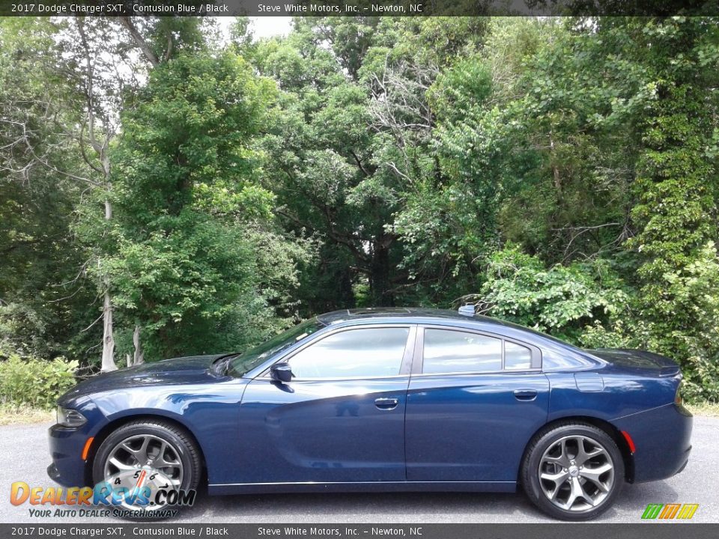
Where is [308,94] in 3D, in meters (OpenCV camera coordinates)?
(-1.92, -6.66, 20.33)

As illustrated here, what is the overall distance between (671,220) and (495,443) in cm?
646

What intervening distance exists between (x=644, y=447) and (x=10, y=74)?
62.7ft

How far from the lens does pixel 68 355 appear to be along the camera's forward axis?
68.3 feet

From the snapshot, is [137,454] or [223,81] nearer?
[137,454]

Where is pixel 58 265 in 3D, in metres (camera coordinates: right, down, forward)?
(-11.63, -0.16, 20.66)

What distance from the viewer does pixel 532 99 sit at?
36.7 ft

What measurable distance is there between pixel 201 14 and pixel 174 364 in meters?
13.1

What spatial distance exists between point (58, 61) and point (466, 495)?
19121 mm

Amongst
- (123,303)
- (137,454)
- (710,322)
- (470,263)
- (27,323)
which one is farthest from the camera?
(27,323)

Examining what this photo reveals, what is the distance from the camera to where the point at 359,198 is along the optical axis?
18234mm

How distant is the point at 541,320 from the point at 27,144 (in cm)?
1663

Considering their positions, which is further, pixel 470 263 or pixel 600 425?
pixel 470 263

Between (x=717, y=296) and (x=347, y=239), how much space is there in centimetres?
1750

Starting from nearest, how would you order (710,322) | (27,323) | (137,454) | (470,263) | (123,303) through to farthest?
(137,454)
(710,322)
(123,303)
(470,263)
(27,323)

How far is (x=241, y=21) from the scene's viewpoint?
1692cm

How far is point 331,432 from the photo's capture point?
362 centimetres

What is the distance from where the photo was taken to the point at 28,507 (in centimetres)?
381

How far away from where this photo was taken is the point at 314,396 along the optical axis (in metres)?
3.66

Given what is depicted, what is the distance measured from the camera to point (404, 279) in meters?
23.8

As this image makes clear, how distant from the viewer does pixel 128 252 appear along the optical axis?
11.6 meters

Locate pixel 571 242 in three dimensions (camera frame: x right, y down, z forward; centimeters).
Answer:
(518, -67, 1306)
